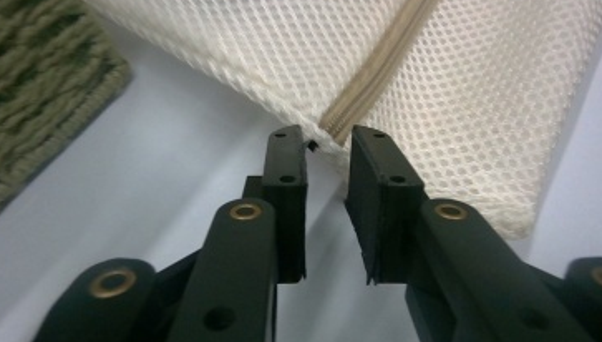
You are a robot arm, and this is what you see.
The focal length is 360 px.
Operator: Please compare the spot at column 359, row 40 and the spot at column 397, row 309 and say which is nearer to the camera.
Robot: The spot at column 397, row 309
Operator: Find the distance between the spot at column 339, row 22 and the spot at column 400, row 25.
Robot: 0.030 metres
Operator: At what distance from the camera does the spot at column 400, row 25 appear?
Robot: 0.147 metres
